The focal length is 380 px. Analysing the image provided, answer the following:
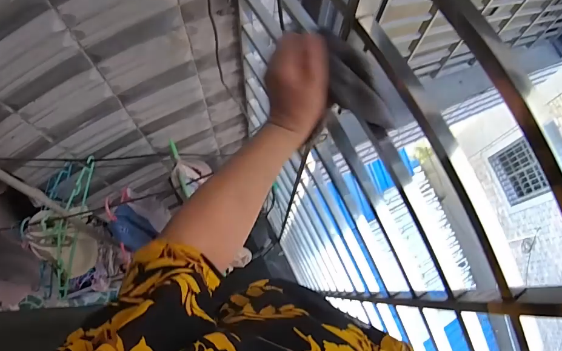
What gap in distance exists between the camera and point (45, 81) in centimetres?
66.4

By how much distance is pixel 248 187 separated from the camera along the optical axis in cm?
39.2

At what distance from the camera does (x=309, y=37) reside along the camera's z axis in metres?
0.379

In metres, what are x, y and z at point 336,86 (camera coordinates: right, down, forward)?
(0.063, -0.101, 0.412)

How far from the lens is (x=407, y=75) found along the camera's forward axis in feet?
1.121

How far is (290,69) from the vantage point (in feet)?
1.262

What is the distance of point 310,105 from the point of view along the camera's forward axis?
400 mm

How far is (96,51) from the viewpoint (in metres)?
0.658

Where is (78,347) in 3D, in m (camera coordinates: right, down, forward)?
(-0.105, 0.086, 0.158)

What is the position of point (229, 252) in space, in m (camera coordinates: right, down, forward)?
(-0.055, 0.081, 0.387)

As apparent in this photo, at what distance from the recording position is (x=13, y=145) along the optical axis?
75.0cm

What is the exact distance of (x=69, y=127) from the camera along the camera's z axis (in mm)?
843
